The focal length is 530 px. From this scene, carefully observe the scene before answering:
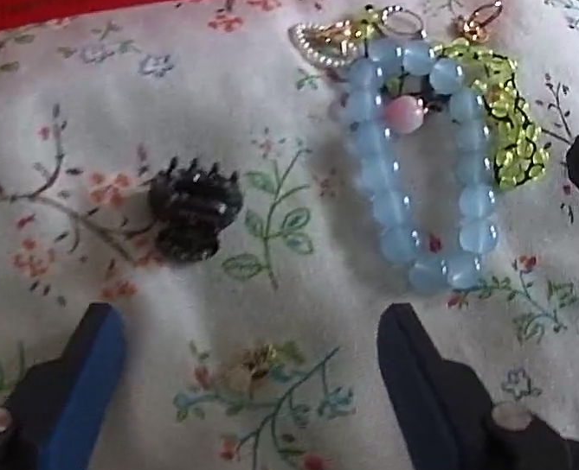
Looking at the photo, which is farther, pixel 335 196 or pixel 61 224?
pixel 335 196

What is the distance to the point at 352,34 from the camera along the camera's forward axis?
17.2cm

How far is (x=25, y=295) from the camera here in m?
0.119

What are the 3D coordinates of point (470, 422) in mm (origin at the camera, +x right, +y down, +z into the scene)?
(30, 32, 82)

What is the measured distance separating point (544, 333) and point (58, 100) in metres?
0.159

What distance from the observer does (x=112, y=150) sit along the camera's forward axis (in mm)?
136

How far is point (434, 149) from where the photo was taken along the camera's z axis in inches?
6.40

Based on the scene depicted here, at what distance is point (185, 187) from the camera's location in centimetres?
13.1

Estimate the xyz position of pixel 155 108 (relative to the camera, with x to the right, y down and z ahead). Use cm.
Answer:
(-3.7, -3.5, 14.3)

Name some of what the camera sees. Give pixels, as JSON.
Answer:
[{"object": "green bead bracelet", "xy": [512, 122]}, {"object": "blue bead bracelet", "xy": [421, 166]}]

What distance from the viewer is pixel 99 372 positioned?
9.9 cm

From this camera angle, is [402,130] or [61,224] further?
[402,130]

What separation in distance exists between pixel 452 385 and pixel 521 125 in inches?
4.40

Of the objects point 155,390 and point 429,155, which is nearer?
point 155,390

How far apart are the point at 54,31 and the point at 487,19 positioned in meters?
0.159

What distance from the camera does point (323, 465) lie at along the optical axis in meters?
0.127

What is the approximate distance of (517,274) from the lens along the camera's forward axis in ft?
0.515

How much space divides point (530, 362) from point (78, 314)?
12.7cm
